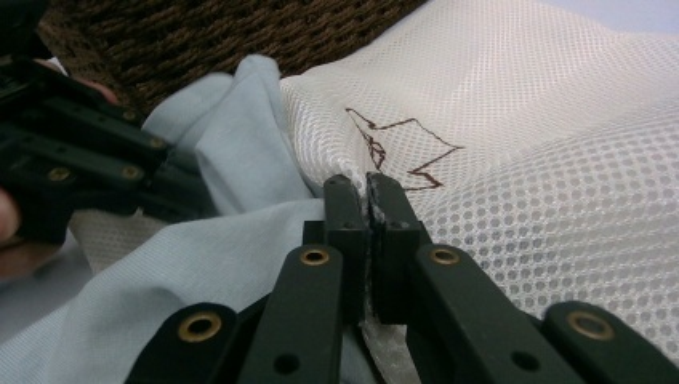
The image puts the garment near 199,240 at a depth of 10.2 cm.
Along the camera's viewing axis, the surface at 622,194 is 10.7 cm out.
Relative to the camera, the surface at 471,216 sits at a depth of 12.2 cm.
